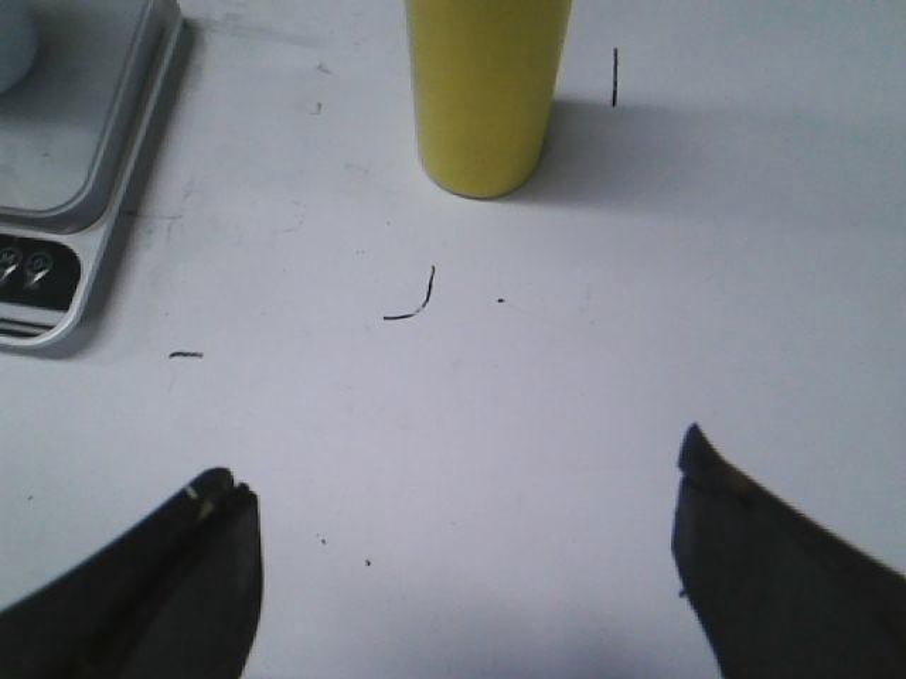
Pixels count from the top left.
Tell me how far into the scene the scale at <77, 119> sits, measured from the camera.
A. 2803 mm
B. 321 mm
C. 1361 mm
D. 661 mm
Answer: B
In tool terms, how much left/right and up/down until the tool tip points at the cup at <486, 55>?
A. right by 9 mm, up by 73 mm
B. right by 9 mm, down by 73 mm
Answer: A
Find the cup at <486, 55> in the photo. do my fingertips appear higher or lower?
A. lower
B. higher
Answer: A
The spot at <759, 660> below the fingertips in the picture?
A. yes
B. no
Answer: A
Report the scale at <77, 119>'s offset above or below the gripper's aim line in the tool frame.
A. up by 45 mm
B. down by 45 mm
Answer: A
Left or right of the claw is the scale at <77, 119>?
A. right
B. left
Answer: B
